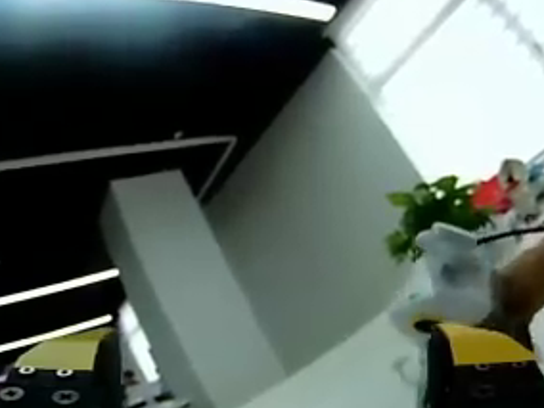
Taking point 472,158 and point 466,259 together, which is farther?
point 472,158

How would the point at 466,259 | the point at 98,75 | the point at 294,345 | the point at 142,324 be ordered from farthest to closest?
1. the point at 294,345
2. the point at 142,324
3. the point at 98,75
4. the point at 466,259

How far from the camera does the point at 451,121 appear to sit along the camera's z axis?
2.503 m

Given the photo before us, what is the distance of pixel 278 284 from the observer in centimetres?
386.3

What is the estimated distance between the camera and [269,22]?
2842 millimetres

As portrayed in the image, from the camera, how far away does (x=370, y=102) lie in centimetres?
282.9

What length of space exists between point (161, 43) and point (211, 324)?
2.101 metres

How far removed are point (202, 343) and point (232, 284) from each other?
607 millimetres

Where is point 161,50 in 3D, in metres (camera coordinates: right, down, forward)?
(-0.776, -1.056, 2.620)

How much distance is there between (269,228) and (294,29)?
1.811 m

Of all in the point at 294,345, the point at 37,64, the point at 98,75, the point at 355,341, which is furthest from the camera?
the point at 294,345

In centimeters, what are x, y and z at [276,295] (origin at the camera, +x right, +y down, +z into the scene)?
(4.8, 90.3, 391.1)

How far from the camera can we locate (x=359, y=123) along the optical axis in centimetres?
293.2

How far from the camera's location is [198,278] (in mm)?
3176

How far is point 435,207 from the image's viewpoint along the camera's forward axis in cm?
117.8

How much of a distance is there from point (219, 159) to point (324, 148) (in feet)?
4.258

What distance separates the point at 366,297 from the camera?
10.324 ft

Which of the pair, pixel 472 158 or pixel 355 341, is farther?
pixel 472 158

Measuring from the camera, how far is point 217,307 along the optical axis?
312.4 centimetres

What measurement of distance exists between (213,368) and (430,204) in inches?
87.64

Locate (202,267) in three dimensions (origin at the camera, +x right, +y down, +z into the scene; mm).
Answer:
(-563, 522, 3253)

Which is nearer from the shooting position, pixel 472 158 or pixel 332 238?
pixel 472 158

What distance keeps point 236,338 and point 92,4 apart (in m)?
2.557
